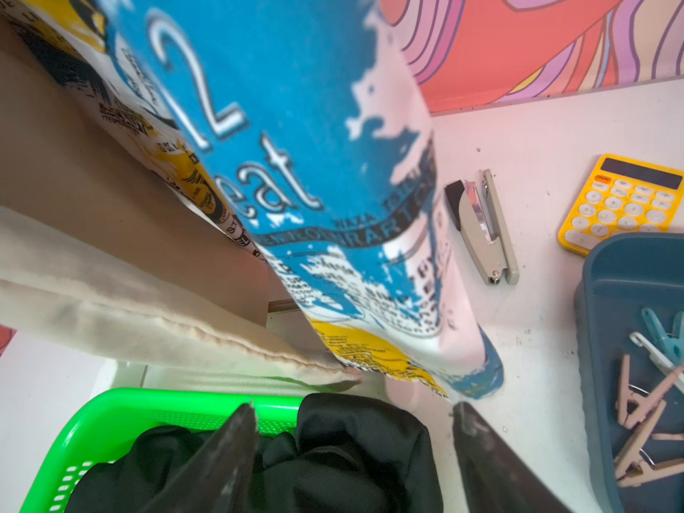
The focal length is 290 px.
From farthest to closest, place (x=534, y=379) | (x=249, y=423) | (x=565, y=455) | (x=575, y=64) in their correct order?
1. (x=575, y=64)
2. (x=534, y=379)
3. (x=565, y=455)
4. (x=249, y=423)

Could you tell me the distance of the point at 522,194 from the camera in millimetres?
389

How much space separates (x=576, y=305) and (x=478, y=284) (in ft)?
0.314

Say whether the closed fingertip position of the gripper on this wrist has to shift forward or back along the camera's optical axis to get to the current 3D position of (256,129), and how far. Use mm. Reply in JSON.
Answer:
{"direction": "back", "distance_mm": 34}

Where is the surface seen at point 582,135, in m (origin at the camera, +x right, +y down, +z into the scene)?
(0.352, -0.165, 0.406)

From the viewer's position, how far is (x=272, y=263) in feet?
0.345

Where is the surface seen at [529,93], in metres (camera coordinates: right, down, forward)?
(0.327, -0.264, 0.487)

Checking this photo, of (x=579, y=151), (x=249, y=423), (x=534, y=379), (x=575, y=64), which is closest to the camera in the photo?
(x=249, y=423)

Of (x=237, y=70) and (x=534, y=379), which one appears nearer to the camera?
(x=237, y=70)

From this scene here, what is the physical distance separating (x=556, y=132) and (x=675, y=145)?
13.3 centimetres

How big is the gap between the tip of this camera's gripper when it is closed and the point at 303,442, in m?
0.171

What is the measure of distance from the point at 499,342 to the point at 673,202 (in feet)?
0.820

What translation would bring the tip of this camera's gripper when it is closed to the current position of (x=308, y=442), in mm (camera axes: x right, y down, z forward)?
(-30, 90, 138)

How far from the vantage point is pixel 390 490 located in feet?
0.667

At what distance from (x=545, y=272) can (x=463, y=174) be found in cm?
17.9

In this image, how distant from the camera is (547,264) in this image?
33.5cm

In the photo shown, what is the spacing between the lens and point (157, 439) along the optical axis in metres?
0.328

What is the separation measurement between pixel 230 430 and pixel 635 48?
0.661 meters

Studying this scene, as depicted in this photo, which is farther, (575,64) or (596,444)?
(575,64)

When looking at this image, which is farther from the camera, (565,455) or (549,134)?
(549,134)

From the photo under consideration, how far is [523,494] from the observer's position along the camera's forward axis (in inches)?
2.35

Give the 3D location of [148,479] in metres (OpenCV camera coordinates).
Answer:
(-0.194, 0.210, 0.297)

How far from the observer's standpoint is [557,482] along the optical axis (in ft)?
0.810

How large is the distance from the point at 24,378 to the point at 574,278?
83.5 centimetres

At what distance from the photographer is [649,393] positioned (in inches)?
9.40

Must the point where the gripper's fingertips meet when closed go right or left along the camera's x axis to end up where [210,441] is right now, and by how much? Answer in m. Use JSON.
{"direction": "left", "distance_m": 0.038}

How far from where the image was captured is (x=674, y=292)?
0.281 meters
